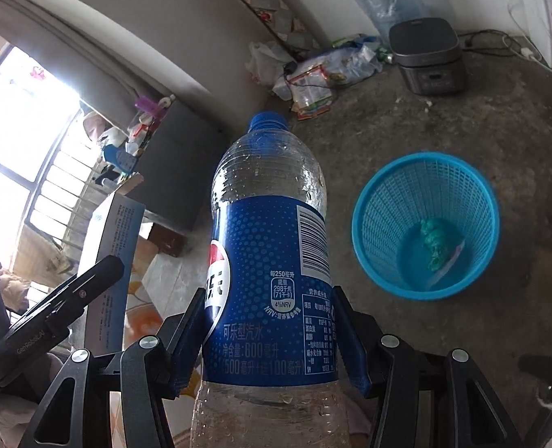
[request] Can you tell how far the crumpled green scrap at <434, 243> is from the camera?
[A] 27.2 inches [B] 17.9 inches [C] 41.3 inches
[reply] B
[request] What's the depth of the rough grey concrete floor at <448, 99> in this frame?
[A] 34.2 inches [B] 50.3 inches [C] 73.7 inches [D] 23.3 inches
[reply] D
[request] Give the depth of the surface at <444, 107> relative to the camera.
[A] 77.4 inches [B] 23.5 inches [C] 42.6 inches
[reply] B
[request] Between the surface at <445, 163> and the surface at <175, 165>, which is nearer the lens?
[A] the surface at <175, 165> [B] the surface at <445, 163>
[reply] B
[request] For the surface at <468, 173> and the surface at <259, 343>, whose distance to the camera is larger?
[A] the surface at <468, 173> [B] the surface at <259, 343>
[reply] A
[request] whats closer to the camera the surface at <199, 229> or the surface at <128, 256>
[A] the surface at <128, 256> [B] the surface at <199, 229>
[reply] A
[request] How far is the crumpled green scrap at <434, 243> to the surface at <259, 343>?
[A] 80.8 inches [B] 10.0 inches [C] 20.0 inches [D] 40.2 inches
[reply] C
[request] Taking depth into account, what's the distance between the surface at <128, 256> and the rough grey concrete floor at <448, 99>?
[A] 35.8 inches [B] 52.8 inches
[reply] A
